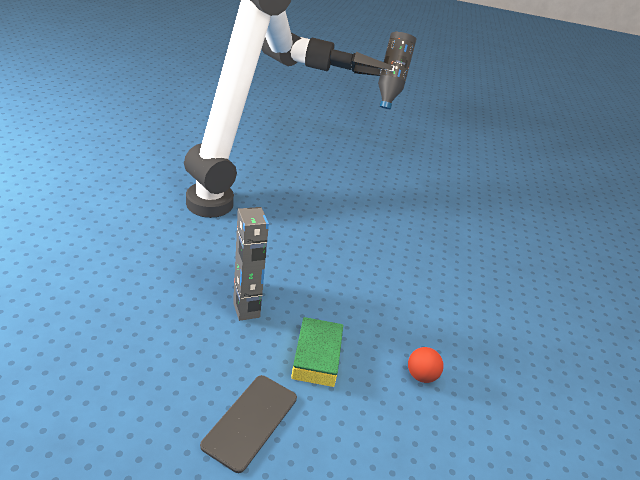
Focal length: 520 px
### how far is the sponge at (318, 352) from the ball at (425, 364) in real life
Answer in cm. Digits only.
16.9

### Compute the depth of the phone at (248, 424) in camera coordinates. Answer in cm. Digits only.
74.3

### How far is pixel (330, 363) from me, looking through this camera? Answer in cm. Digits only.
81.6

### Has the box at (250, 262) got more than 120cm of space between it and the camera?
no

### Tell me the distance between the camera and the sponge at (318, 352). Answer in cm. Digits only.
83.1

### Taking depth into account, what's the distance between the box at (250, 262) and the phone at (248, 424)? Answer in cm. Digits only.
24.5

